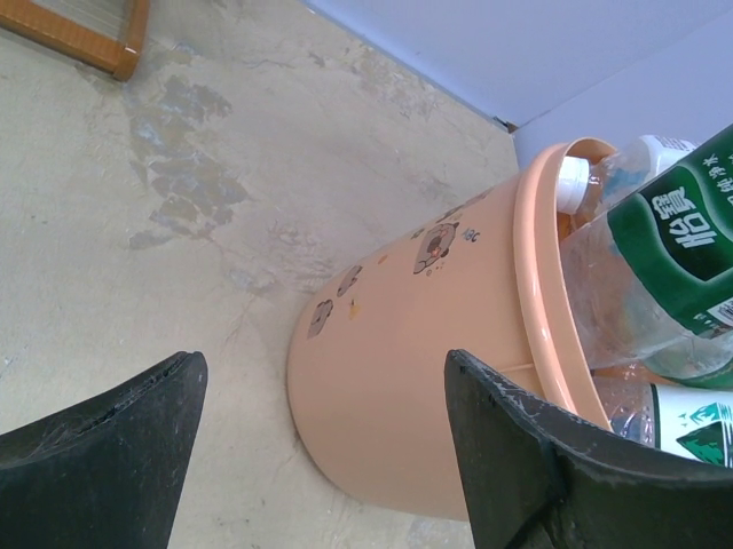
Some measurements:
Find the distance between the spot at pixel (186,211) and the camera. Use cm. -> about 37.9cm
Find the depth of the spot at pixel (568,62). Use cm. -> about 73.0cm
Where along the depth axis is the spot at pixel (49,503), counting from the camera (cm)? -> about 6.8cm
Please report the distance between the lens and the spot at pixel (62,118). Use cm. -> about 33.5cm
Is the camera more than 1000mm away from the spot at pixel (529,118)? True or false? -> false
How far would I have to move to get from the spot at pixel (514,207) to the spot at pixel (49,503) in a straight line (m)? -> about 0.222m
